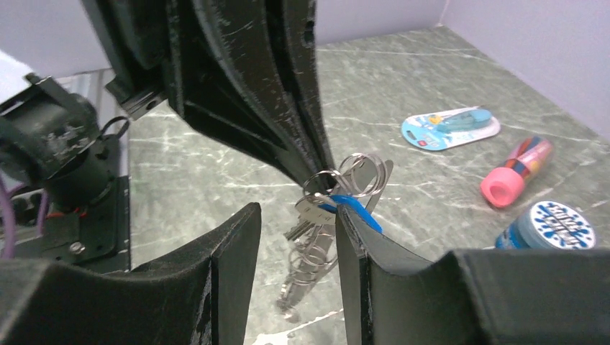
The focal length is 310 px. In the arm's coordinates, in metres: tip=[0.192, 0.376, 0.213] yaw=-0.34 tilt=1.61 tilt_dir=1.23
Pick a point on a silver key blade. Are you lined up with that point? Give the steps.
Silver key blade: pixel (311, 210)
Spot straight below the gripper: (298, 267)
Gap right in the image ≈ 0.006 m
Gap up in the image ≈ 0.007 m
Image right, in the arm's axes = (cos(yaw), sin(yaw)) = (cos(-0.34), sin(-0.34)) = (0.943, -0.333)
Image up, in the arm's axes = (-sin(yaw), cos(yaw)) = (0.333, 0.943)
Move = gap right × image right + gap up × image up = 0.006 × (0.943, -0.333) + 0.007 × (0.333, 0.943) = (0.008, 0.005) m
Target = tip + move = (0.192, 0.376) + (0.008, 0.005) = (0.200, 0.381) m
Distance to move = √(0.008² + 0.005²) = 0.009 m
Lined up (within 0.02 m)? 0.009 < 0.02, so yes
